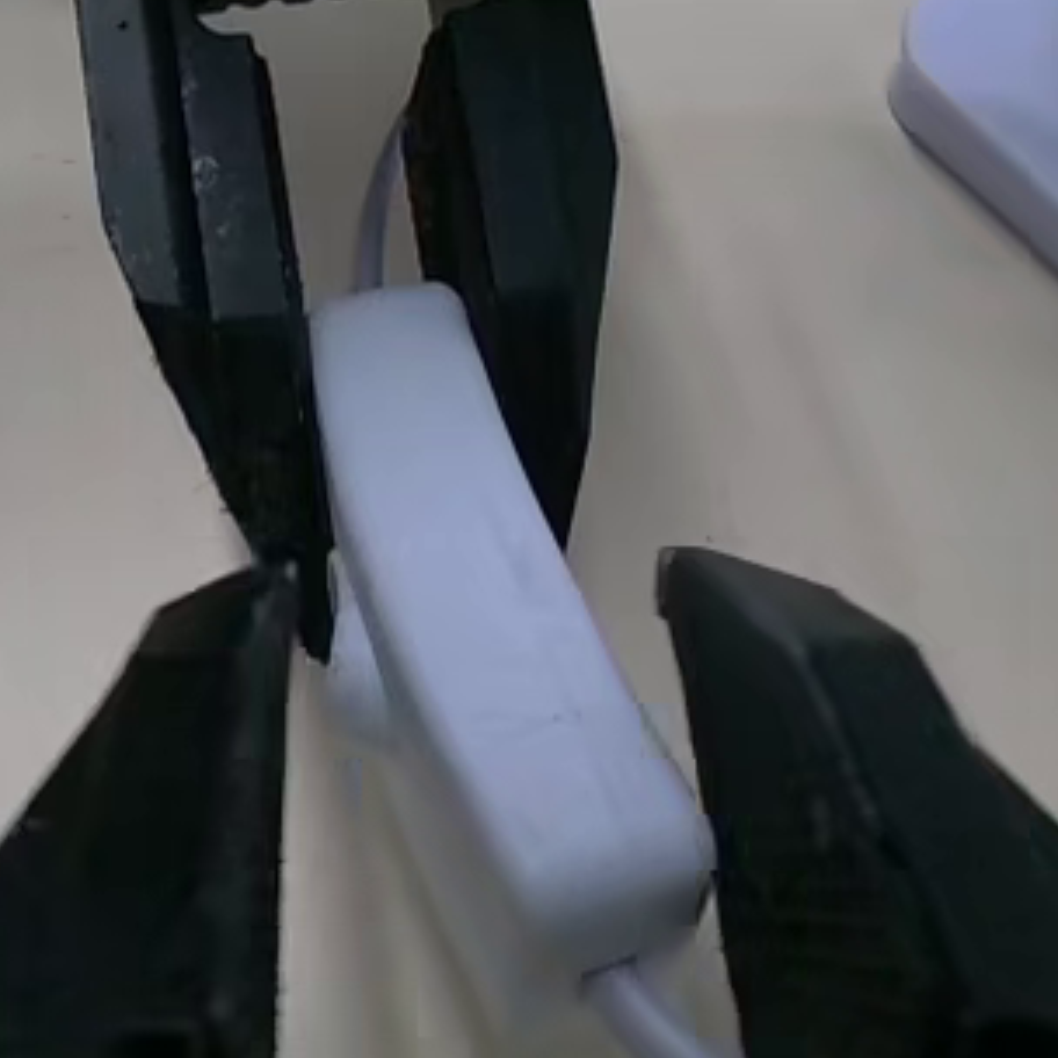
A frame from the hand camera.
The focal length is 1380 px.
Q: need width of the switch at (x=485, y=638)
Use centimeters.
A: 1.9 cm
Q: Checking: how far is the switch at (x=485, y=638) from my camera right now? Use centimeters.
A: 9.3 cm
